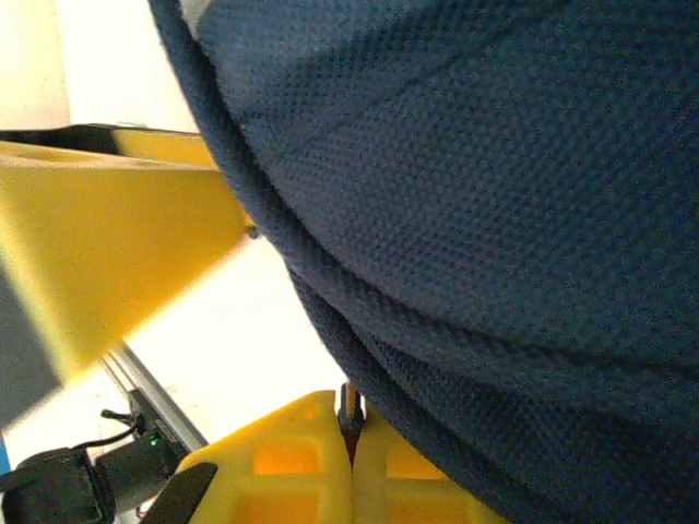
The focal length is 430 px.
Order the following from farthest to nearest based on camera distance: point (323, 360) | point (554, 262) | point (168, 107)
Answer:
point (168, 107), point (323, 360), point (554, 262)

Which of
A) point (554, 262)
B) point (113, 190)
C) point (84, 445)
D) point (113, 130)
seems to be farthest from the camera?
point (84, 445)

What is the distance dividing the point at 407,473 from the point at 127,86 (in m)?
0.403

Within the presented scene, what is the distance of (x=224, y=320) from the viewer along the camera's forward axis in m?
0.310

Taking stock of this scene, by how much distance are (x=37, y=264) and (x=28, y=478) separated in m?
0.430

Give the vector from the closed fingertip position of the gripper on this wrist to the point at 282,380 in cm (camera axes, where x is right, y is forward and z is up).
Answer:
(-4.1, 17.4, -4.1)

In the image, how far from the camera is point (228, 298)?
11.79 inches

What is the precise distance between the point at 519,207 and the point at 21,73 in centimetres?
67.5

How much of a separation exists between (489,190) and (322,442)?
0.158 feet

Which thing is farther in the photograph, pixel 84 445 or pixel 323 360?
pixel 84 445

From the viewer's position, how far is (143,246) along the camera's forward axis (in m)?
0.067

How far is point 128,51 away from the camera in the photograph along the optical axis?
0.349 metres

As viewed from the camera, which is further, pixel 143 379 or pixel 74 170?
pixel 143 379

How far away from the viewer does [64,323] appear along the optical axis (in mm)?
62

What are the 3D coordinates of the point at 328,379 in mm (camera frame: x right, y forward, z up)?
(-10, 232, -64)

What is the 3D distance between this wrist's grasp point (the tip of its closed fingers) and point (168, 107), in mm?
295

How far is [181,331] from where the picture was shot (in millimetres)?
375

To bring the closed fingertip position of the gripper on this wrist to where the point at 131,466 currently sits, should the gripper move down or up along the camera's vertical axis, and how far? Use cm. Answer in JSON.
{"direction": "down", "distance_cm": 17.0}

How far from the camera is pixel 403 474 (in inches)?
2.43

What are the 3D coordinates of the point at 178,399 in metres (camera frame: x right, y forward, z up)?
(-0.163, 0.415, -0.135)

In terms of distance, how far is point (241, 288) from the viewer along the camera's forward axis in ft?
0.927

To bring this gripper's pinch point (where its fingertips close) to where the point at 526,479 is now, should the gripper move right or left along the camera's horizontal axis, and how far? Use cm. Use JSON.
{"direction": "right", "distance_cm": 2.0}

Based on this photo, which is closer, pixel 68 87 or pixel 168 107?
pixel 168 107

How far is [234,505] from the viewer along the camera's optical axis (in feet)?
0.183

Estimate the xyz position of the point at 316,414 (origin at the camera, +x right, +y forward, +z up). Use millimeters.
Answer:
(-5, 79, -28)

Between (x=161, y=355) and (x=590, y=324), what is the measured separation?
44.7 cm

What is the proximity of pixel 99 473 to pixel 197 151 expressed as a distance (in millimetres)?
411
